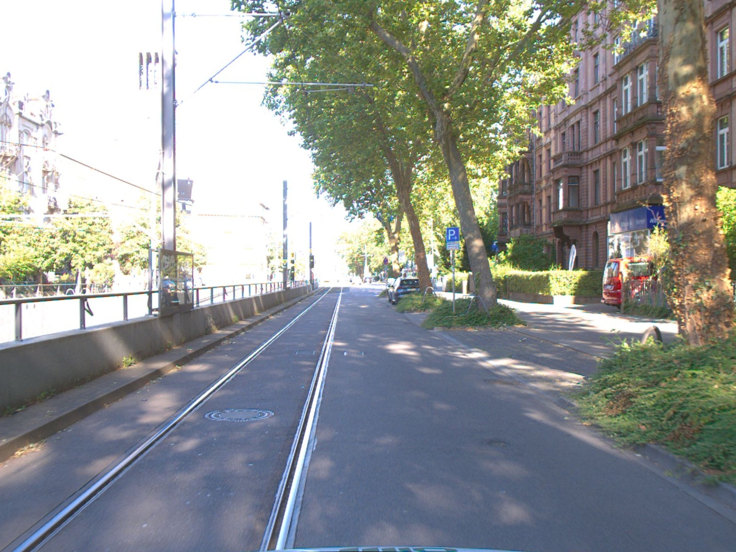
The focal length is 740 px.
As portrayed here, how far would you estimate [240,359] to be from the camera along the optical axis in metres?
13.8

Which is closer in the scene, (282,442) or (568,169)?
(282,442)

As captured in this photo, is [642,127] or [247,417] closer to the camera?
[247,417]

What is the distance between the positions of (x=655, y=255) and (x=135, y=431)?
71.8 ft

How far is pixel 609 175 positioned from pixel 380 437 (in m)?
41.8

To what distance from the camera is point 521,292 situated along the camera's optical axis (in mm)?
42885

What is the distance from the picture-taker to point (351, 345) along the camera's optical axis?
646 inches

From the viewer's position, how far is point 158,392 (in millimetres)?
9730

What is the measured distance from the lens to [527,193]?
6329 centimetres

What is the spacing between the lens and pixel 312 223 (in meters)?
79.0

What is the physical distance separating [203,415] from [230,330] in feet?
36.7

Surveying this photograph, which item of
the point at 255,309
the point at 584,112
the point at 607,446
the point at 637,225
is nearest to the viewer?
the point at 607,446

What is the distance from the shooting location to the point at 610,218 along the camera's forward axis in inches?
1603

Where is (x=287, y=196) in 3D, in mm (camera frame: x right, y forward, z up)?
(-4902, 45054, 4601)

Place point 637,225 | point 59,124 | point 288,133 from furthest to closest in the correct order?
point 59,124
point 288,133
point 637,225

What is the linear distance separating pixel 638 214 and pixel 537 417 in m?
31.2

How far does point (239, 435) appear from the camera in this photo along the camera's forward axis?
7.03m

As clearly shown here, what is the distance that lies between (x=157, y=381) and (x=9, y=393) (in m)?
3.44

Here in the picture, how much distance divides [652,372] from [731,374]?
46.9 inches

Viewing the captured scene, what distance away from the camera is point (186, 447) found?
666 centimetres

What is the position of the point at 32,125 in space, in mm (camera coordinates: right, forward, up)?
(-32714, 71897, 13948)

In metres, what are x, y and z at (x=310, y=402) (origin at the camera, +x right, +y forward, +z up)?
(-0.70, 9.07, -1.47)

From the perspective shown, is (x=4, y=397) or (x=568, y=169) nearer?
(x=4, y=397)
